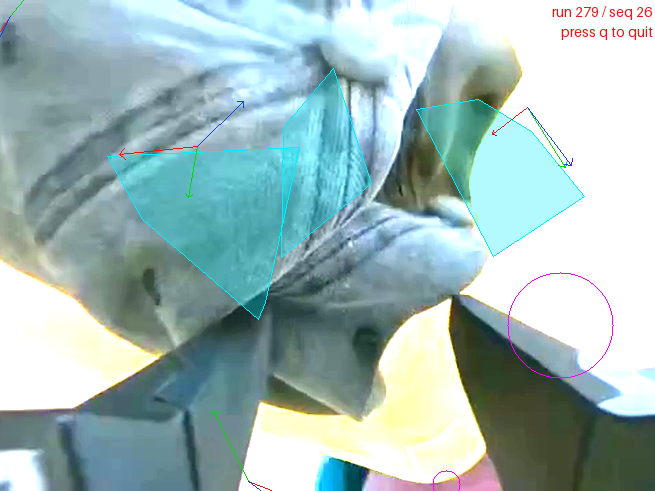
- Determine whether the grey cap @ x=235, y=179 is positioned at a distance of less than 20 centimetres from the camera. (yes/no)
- yes
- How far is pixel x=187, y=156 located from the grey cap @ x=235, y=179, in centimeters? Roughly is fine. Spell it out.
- one centimetre
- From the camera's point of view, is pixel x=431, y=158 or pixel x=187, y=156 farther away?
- pixel x=431, y=158
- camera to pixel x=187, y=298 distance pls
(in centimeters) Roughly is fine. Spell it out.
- nine centimetres
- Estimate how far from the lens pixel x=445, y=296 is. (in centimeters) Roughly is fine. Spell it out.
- ten centimetres
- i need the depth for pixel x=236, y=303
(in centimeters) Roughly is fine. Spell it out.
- nine centimetres
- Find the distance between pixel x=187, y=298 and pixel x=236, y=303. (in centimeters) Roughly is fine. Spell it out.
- one centimetre
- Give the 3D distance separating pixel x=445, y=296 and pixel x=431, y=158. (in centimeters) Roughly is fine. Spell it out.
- four centimetres
